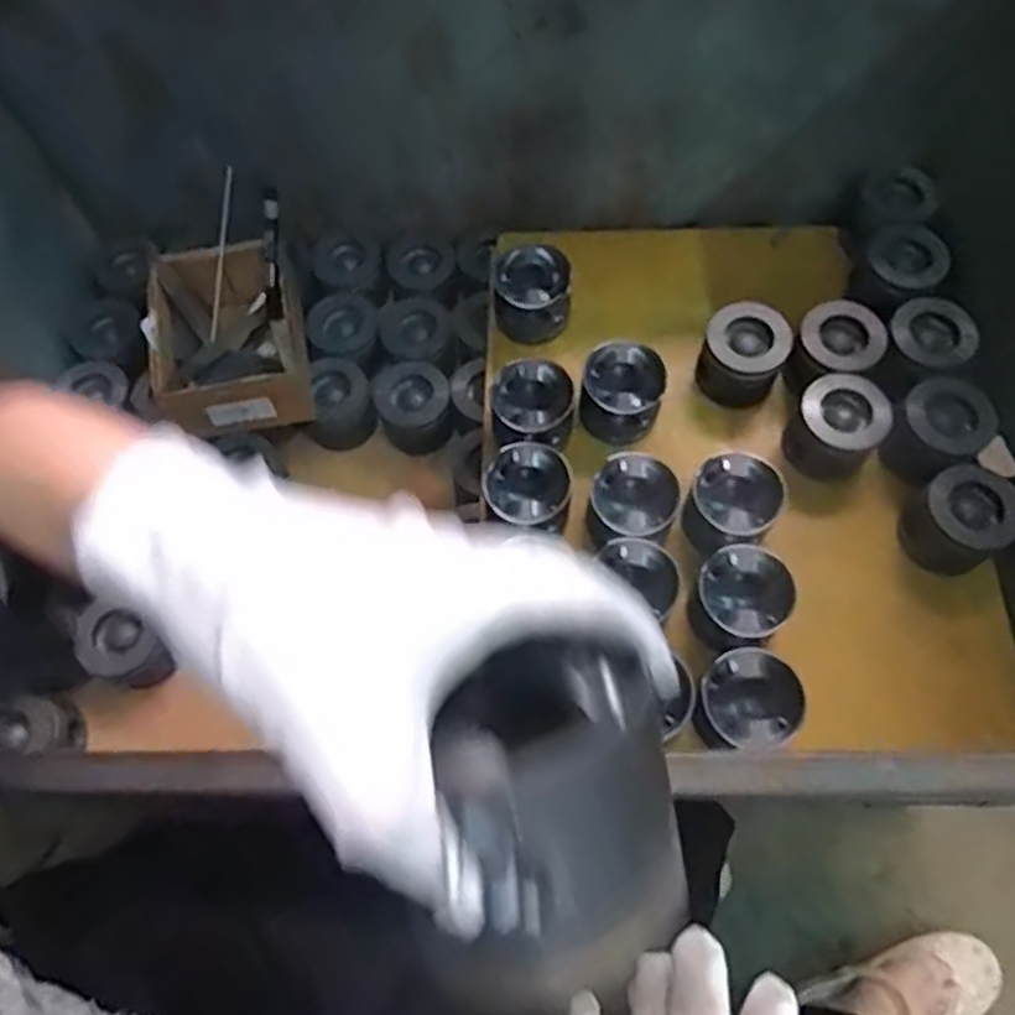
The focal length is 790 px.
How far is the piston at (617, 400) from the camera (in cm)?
86.8
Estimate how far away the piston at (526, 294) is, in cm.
92.6
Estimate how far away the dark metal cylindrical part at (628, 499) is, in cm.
80.8
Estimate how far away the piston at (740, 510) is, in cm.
80.2
